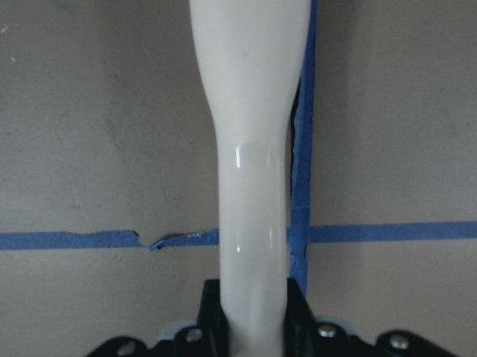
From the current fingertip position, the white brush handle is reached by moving 3 mm left, 107 mm up and 39 mm back.
